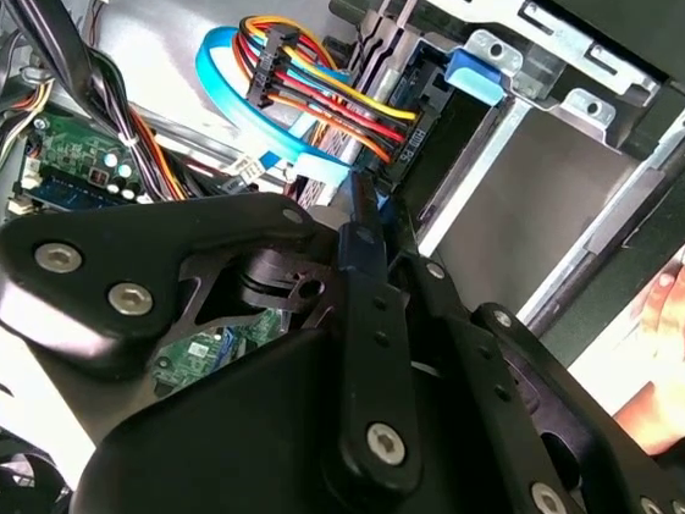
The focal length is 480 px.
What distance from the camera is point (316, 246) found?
115 millimetres

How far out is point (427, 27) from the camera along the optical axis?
143 millimetres

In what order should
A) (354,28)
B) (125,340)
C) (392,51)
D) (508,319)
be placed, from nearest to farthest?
(125,340), (508,319), (392,51), (354,28)

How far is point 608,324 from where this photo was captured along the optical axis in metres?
0.17

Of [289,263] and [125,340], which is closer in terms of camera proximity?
[125,340]

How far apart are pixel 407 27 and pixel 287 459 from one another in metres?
0.14

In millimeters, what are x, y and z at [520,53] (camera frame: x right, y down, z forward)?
(51, -59, 137)

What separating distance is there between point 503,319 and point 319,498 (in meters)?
0.07

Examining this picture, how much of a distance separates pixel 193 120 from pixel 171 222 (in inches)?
8.97

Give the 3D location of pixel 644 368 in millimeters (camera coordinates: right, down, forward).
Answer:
(263, 97, 425)

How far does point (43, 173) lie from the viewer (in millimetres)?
281

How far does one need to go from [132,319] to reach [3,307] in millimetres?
17

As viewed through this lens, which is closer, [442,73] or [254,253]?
[254,253]

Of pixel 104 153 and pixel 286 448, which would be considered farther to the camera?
pixel 104 153

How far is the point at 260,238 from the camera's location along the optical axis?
0.329ft

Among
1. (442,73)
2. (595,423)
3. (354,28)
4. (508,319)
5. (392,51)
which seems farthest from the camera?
(354,28)

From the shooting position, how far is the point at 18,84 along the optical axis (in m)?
0.24

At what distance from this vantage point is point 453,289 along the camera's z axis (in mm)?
121

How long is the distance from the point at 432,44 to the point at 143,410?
0.12 meters

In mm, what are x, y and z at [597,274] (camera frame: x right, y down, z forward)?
(82, 5, 157)

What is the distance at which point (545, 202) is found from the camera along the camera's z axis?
0.706 feet

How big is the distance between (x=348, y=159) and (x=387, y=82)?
28 millimetres

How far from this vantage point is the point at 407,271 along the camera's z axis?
0.404 ft
